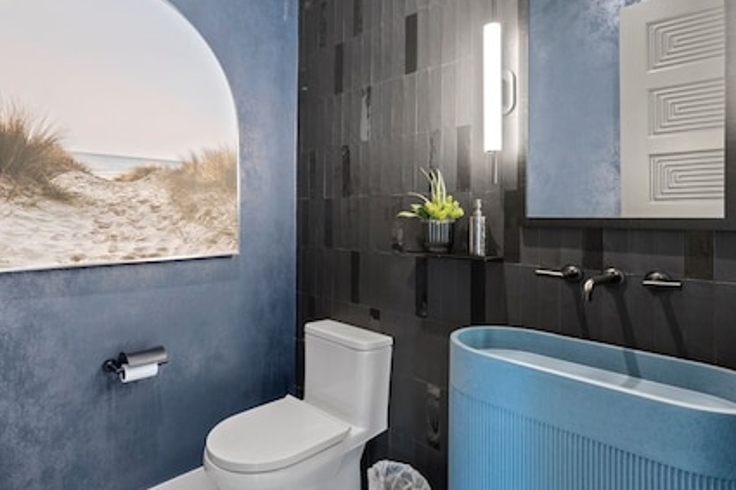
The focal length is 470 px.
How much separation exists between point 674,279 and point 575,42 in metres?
0.71

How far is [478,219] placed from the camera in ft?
5.09

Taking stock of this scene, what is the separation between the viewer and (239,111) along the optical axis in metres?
1.99

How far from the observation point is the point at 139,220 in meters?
1.69

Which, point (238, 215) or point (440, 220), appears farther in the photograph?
point (238, 215)

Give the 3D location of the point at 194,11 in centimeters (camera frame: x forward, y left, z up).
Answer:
(180, 71, 95)

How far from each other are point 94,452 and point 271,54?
5.86ft

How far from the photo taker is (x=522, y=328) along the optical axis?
60.4 inches

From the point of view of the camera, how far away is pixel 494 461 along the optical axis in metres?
1.27

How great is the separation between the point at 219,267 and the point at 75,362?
644 millimetres

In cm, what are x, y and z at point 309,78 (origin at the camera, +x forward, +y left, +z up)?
(218, 29, 79)

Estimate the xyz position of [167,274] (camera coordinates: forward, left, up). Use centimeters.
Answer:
(180, 81, -12)

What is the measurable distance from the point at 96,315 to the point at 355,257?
3.38 ft

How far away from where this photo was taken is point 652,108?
1.31 m

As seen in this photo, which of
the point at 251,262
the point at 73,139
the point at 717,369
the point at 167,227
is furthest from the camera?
the point at 251,262

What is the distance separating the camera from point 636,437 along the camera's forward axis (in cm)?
105

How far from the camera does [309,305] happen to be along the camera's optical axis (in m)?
2.23

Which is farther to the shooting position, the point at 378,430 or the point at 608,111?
the point at 378,430

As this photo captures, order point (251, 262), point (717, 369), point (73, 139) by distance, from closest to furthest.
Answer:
point (717, 369), point (73, 139), point (251, 262)

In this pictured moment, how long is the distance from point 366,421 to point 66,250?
1231 millimetres

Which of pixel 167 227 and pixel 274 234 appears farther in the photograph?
pixel 274 234

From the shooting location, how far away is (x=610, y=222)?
1355mm

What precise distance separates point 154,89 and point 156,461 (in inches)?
57.3
